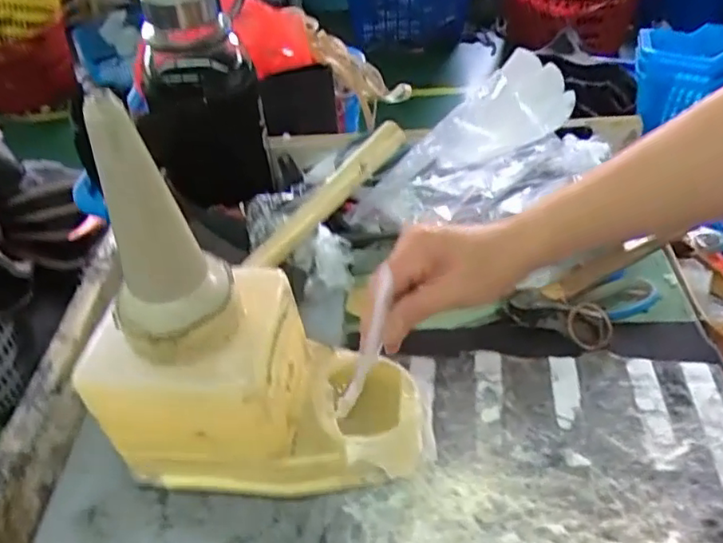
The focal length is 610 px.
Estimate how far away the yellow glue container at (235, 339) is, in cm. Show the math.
Edge pixels: (85, 120), (421, 436)
Real size ≈ 27.5 cm
Size in pixels = sqrt((421 - 85)^2 + (436 - 120)^2) = 461 px
Depth = focal length * real size / size in pixels = 610 * 27.5 / 461 = 36.4 cm
